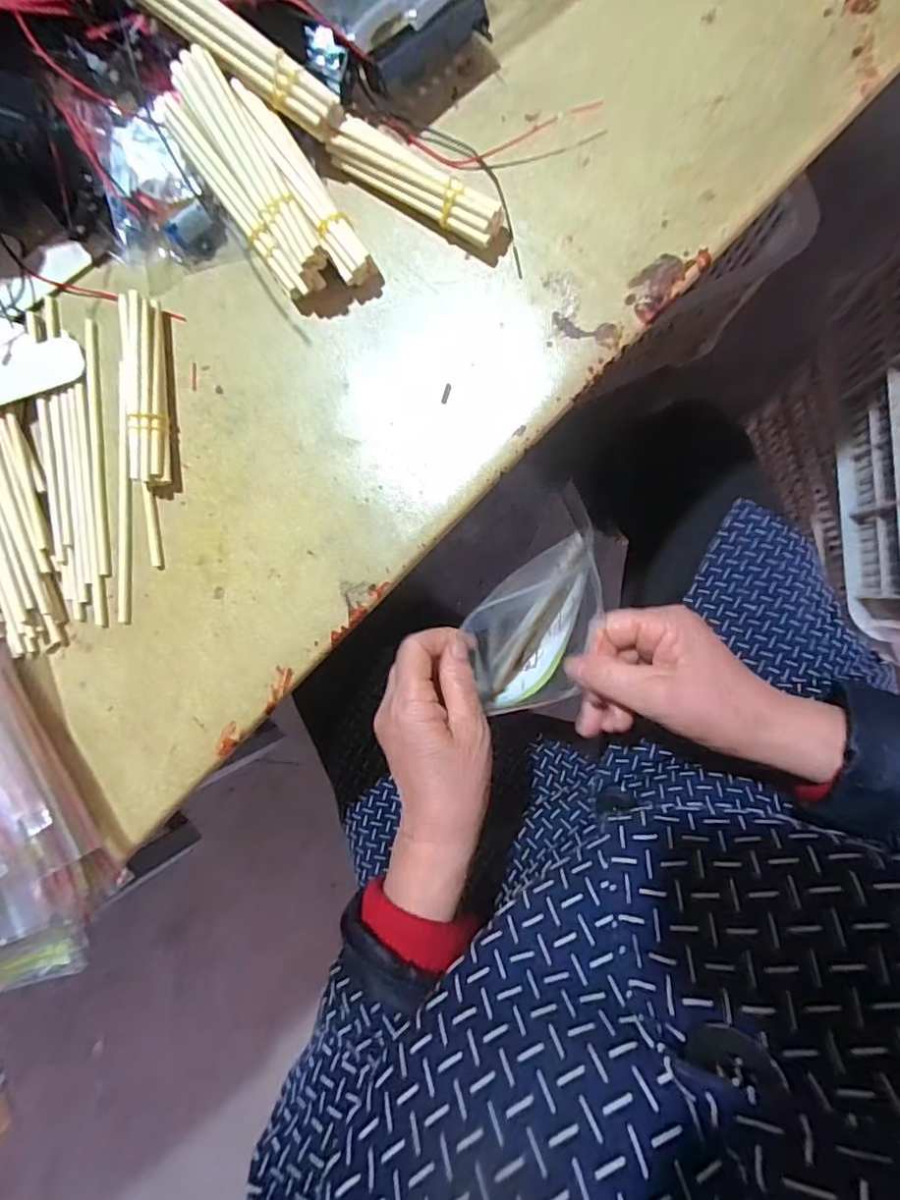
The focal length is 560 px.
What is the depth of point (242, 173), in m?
0.262
